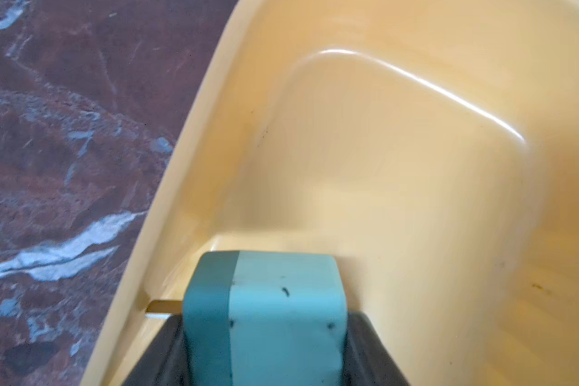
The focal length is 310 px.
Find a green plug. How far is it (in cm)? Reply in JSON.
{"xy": [285, 329], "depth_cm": 8.2}
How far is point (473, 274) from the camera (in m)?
0.145
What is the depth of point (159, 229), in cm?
8.5
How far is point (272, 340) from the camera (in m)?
0.083
